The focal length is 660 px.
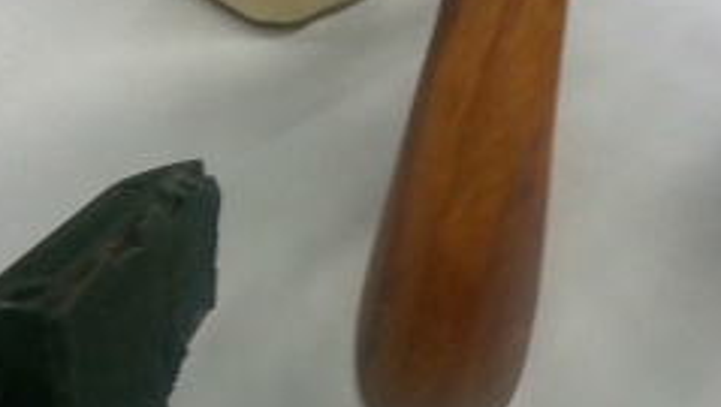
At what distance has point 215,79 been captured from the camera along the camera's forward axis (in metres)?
0.266

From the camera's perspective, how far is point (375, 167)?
0.783 feet

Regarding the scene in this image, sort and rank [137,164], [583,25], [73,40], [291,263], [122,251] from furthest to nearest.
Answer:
[583,25] > [73,40] > [137,164] > [291,263] > [122,251]

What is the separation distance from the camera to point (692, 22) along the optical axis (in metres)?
0.325

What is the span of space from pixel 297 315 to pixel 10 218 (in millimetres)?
96

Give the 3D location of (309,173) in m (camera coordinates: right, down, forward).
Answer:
(-0.018, -0.011, 0.235)

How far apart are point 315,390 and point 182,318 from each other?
0.325 ft

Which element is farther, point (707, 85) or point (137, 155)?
point (707, 85)

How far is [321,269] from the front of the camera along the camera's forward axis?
0.680 feet

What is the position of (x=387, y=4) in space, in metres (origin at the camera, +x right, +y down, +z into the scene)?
(0.014, -0.097, 0.314)

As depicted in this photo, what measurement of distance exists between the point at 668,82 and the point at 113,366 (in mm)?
282

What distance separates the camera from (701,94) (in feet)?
0.930

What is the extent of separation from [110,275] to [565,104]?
0.236 m

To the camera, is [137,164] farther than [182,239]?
Yes

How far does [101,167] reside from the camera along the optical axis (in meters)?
0.230

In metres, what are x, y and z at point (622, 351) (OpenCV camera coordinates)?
(0.080, 0.045, 0.193)

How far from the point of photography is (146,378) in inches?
3.16

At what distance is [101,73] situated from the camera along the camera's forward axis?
264 millimetres

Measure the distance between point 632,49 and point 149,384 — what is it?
0.946 ft

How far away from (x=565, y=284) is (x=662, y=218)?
0.053m

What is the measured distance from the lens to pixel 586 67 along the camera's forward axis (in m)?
0.291

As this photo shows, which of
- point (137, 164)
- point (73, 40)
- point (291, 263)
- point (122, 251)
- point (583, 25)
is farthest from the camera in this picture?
point (583, 25)

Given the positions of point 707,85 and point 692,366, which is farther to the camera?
point 707,85
